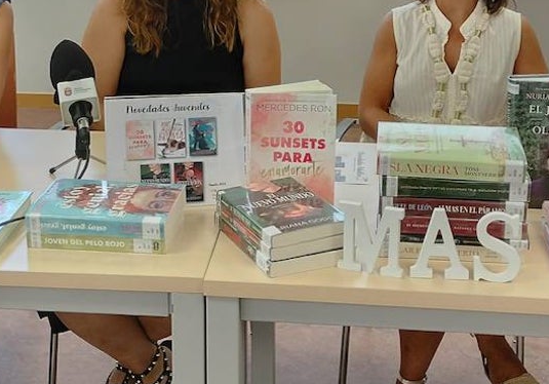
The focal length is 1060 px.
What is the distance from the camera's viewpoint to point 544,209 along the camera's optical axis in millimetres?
1801

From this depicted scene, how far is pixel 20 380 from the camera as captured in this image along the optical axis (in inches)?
108

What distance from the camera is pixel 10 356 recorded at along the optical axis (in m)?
2.88

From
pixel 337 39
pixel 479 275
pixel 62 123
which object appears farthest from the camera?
pixel 337 39

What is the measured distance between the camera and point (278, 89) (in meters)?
1.79

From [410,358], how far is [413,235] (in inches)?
29.9

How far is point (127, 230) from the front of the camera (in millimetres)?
1712

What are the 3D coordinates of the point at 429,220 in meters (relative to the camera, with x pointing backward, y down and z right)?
(-1.68, 0.04, 0.24)

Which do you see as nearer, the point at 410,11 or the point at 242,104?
the point at 242,104

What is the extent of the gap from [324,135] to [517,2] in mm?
3264

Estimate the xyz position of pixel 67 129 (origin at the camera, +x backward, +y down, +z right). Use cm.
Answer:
(-231, -14, -46)

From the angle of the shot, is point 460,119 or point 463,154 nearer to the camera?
point 463,154

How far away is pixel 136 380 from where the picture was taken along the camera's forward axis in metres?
2.49

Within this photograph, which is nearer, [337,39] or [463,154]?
[463,154]

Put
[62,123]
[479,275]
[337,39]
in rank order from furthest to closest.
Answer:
[337,39], [62,123], [479,275]

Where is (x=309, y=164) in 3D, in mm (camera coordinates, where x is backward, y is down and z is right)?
(-1834, -48, 60)

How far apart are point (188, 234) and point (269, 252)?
22 cm

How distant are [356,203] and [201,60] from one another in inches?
42.6

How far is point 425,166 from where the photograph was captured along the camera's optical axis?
1682mm

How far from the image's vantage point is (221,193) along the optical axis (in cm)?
183

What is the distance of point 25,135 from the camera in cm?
234

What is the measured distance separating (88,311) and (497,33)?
1.35 meters

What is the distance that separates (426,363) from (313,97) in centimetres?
86
